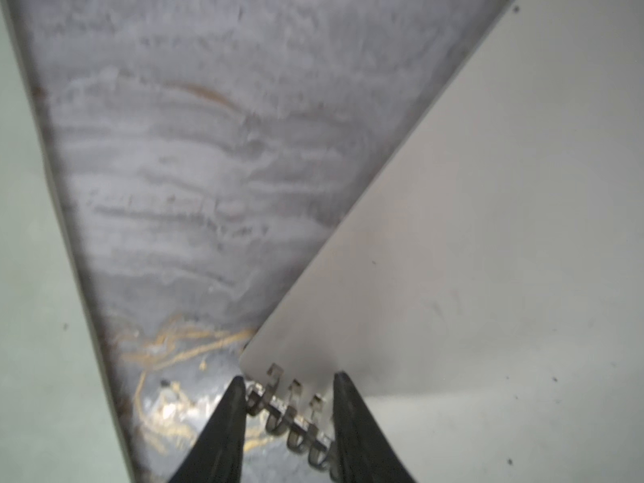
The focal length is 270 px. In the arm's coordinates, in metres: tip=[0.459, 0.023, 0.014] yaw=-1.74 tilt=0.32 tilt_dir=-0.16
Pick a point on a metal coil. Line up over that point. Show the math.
Metal coil: pixel (294, 411)
Going straight down, the gripper lands at: (295, 380)
Error right in the picture ≈ -0.001 m
Error up in the picture ≈ -0.008 m
Picture right, in the arm's axes = (cos(yaw), sin(yaw)) = (cos(-1.74), sin(-1.74)) = (-0.168, -0.986)
Picture up, in the arm's axes = (-sin(yaw), cos(yaw)) = (0.986, -0.168)
Move = error right · picture right + error up · picture up = -0.001 · (-0.168, -0.986) + (-0.008) · (0.986, -0.168) = (-0.008, 0.002) m
New position = tip + move = (0.459, 0.023) + (-0.008, 0.002) = (0.451, 0.025) m
Length of the move = √((-0.008)² + 0.002²) = 0.008 m
Lined up to begin with (within 0.02 m)? 0.008 < 0.02, so yes
